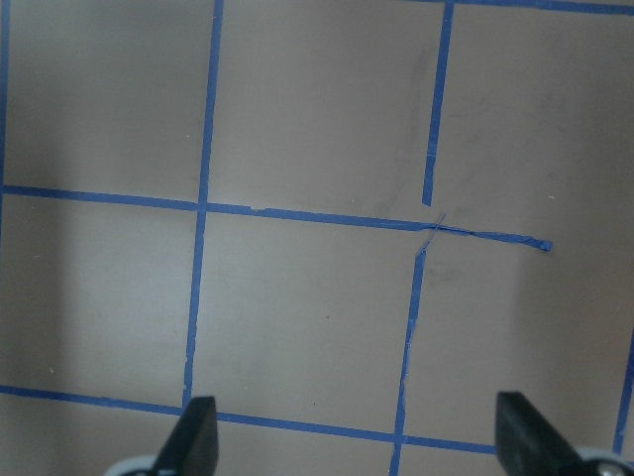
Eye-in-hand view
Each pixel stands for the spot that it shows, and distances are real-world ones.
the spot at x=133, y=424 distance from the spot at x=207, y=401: 46.4cm
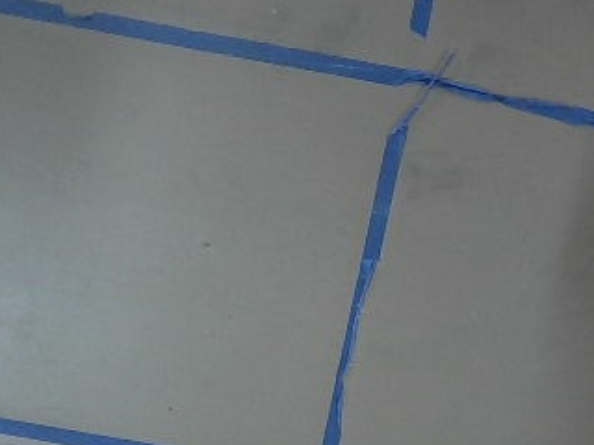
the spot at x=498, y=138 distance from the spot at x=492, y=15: 6.5cm
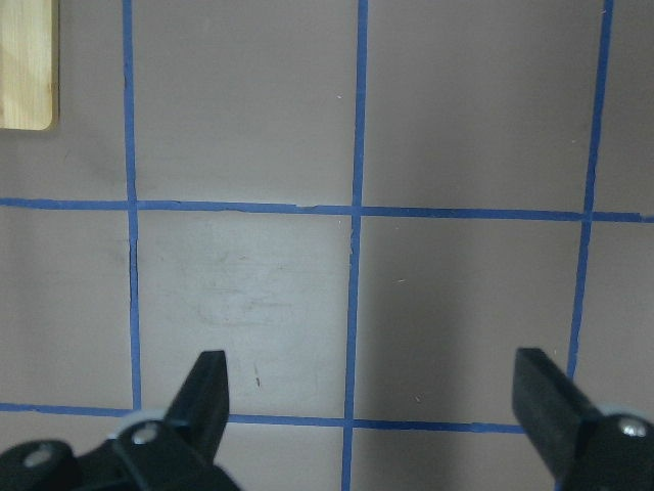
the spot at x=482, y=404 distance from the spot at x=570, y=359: 10.7cm
